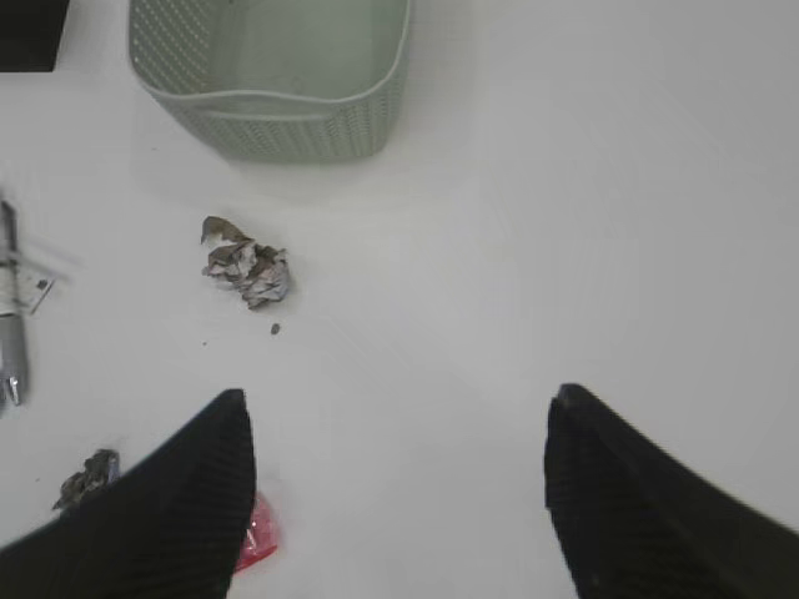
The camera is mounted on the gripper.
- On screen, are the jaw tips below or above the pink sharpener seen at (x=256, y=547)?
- Above.
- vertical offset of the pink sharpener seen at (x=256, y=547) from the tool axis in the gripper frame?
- Down: 18.8cm.
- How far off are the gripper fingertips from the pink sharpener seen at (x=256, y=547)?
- 24.3cm.
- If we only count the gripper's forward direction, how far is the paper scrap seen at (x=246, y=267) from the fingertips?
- 24.0cm.
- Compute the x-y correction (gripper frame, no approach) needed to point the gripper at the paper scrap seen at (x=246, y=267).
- Left: 8.6cm, down: 7.5cm.
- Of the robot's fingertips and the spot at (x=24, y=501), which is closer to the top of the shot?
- The robot's fingertips.
